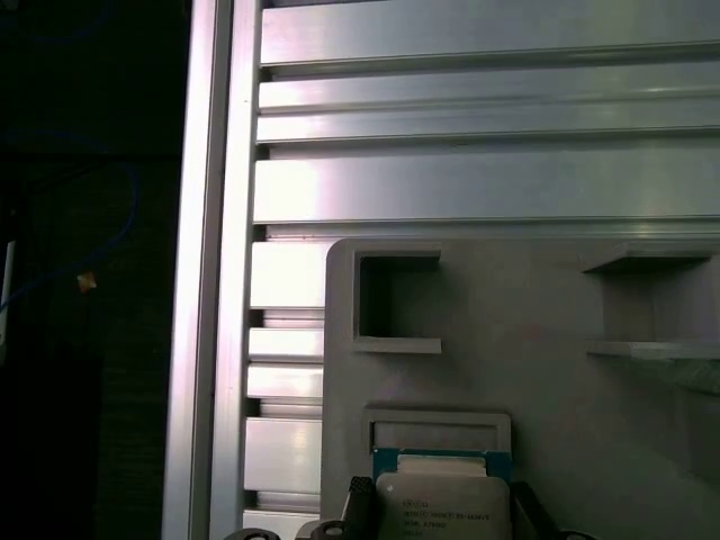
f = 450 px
Is the cpu seen at x=442, y=511 more than 7 cm from where the picture was taken? Yes or no? -> yes
What's the camera's distance to point x=560, y=520 (centimetres)? -> 18.5 cm
How much distance lies between the cpu seen at x=442, y=511 and point x=560, y=520, point to point (centimetres)? -> 8.0 cm
which one closer to camera, point x=426, y=71 or point x=676, y=285? -> point x=676, y=285
Give the depth of point x=100, y=263 relative to the camera. Use centimetres. -> 116.3 cm
